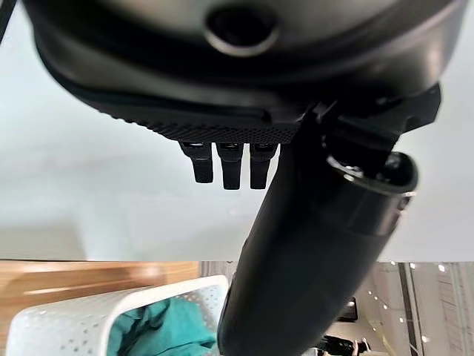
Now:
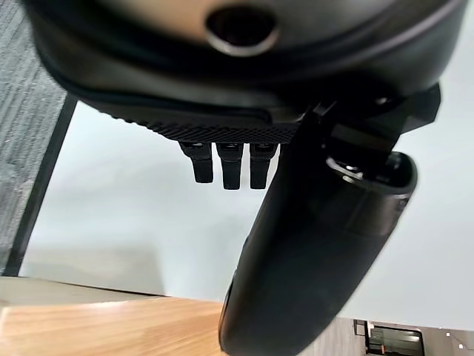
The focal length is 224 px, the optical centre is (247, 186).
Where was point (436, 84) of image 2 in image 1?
on the gripper
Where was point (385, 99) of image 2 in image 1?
on the gripper
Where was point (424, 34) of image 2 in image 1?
on the gripper
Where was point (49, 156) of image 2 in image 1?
out of view
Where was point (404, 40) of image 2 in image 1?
on the gripper
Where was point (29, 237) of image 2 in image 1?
out of view
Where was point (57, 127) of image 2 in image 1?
out of view
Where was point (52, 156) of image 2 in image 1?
out of view
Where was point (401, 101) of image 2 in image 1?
on the gripper
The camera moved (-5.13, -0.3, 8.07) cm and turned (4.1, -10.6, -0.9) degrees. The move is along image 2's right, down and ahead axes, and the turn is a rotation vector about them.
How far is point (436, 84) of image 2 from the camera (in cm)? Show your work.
Match in image 1: it moves with the camera, so can't triangulate
Depth ≈ 6.6 cm
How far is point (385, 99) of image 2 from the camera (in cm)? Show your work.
Match in image 1: it moves with the camera, so can't triangulate
Depth ≈ 6.3 cm
